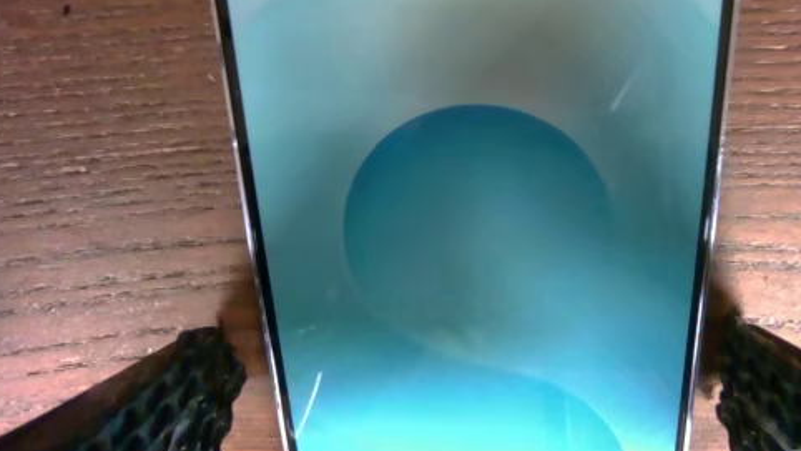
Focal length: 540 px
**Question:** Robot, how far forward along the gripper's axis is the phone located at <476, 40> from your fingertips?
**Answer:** 0.6 centimeters

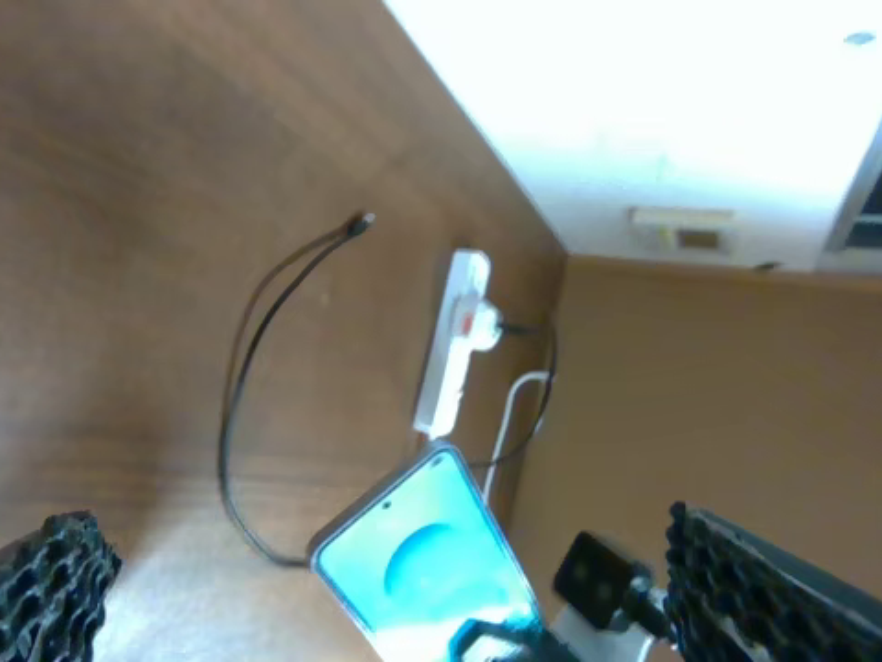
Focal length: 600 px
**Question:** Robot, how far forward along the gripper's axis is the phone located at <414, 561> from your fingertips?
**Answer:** 10.7 centimeters

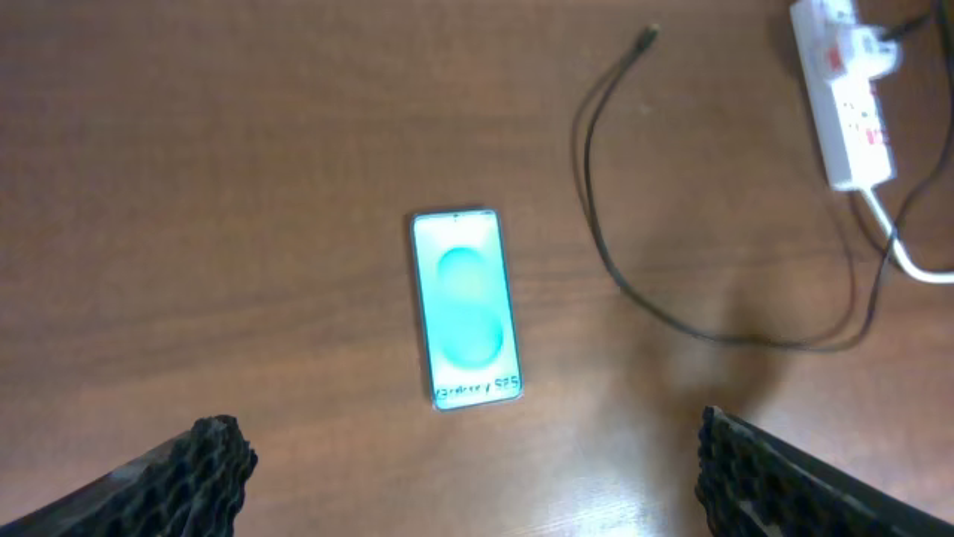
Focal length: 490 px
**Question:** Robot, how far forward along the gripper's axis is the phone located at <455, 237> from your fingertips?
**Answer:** 27.7 centimeters

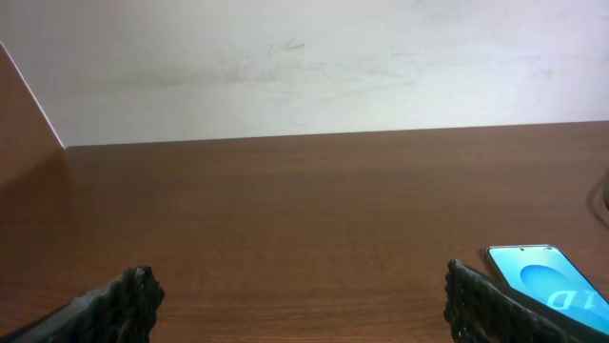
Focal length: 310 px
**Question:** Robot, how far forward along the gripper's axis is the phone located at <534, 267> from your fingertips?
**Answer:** 15.3 centimeters

